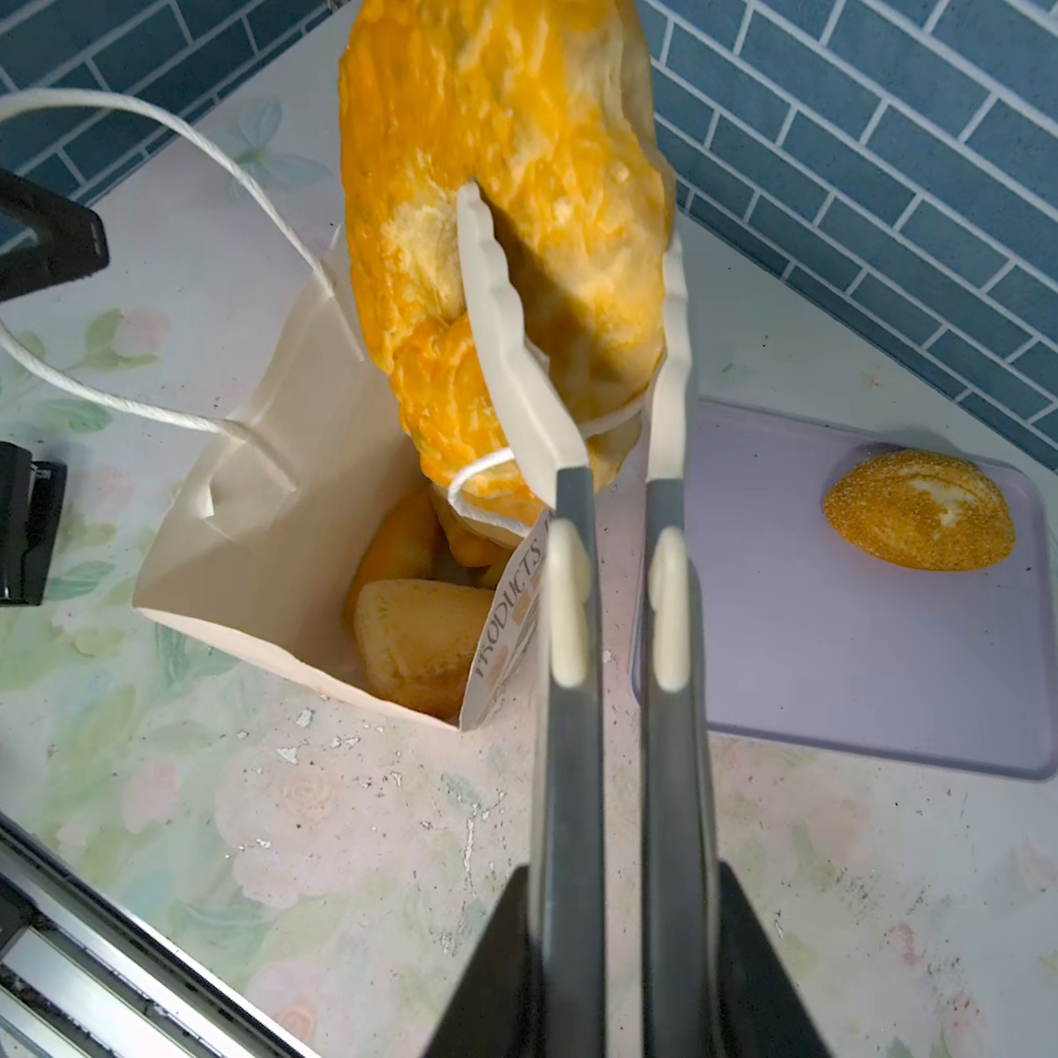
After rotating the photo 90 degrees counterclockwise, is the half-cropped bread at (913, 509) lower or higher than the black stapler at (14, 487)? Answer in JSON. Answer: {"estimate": "higher"}
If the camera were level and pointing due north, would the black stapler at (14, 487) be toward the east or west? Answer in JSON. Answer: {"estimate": "west"}
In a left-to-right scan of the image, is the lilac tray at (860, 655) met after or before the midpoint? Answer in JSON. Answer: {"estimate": "after"}
